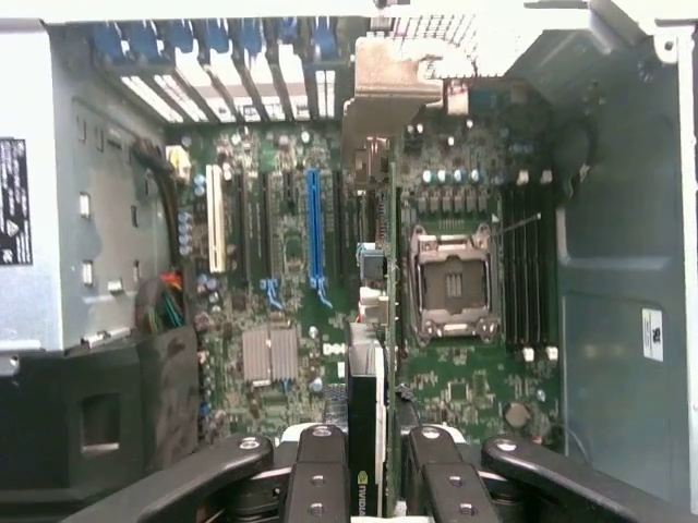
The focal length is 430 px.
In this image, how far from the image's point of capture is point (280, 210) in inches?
14.26

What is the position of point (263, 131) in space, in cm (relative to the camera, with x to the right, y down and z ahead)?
(-7.2, -11.4, 36.2)

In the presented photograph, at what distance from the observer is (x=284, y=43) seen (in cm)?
25.0

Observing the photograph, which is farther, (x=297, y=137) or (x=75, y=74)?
(x=297, y=137)

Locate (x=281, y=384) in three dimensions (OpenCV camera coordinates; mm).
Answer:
(-56, 99, 362)

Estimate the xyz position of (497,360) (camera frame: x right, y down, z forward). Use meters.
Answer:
(0.129, 0.081, 0.369)

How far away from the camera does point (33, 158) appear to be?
0.21 m

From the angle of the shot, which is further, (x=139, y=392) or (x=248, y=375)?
(x=248, y=375)

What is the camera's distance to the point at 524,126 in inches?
14.45

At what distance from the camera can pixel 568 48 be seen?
0.26 m

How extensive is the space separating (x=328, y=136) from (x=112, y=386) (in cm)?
24.6

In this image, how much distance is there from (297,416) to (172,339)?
0.13 metres

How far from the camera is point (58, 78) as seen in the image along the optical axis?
0.22m

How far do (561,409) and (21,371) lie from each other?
38.8 cm

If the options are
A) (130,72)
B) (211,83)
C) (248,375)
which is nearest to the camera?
(130,72)

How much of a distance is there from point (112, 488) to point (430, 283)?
261mm

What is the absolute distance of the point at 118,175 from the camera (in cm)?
27.9

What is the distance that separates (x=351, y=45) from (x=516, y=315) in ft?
0.83

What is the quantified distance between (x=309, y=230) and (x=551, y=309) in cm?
21.9

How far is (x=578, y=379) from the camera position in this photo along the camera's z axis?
0.34m

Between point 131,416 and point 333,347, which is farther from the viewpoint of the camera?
point 333,347

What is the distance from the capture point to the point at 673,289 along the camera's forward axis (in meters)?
0.24

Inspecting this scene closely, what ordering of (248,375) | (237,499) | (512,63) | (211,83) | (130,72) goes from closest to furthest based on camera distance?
(237,499)
(130,72)
(211,83)
(512,63)
(248,375)
